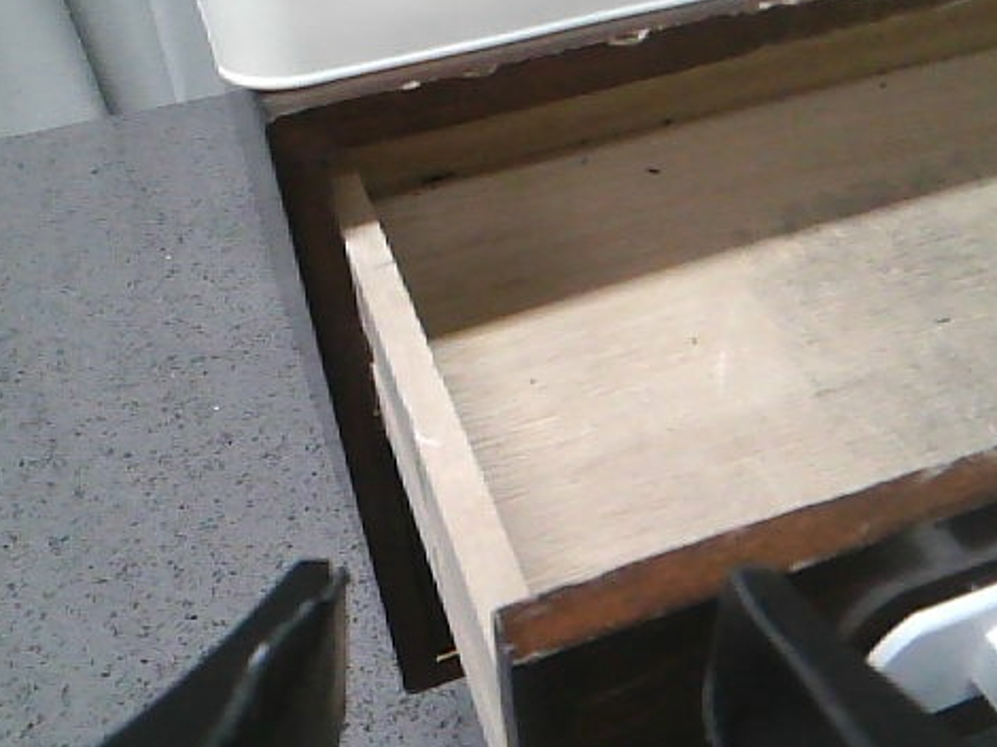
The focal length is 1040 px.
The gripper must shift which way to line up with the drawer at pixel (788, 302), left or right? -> Right
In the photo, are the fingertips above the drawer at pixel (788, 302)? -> No
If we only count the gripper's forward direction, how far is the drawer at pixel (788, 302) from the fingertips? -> 7.4 in
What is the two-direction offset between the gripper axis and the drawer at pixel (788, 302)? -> 3.0 in right, then 0.9 in down
